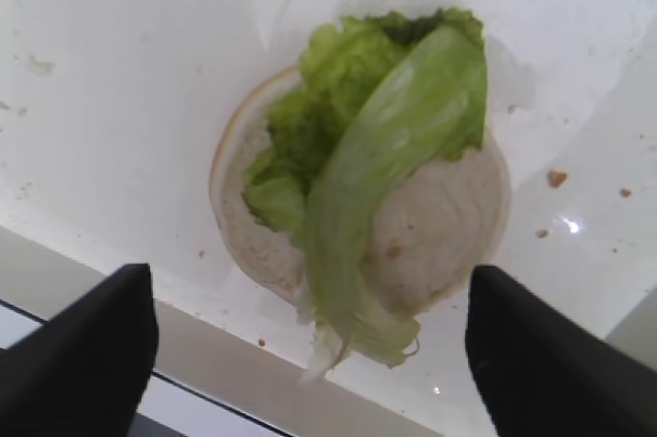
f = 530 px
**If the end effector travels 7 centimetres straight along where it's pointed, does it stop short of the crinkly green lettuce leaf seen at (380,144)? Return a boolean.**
false

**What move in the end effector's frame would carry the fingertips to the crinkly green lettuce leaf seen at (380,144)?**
The TCP reaches the crinkly green lettuce leaf seen at (380,144) after a tool-frame translation of 1.8 centimetres to the right, 2.8 centimetres up and 3.1 centimetres forward.

